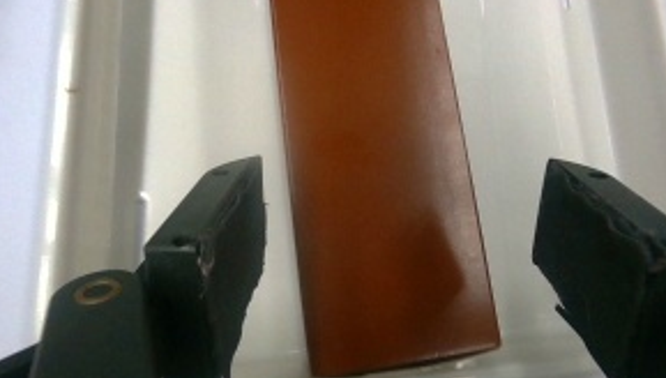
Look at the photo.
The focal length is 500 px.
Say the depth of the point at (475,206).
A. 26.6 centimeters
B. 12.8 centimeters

B. 12.8 centimeters

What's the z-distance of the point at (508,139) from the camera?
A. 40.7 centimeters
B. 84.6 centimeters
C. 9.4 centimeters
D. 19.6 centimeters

D. 19.6 centimeters

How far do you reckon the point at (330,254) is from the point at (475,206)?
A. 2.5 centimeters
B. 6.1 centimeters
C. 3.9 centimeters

C. 3.9 centimeters

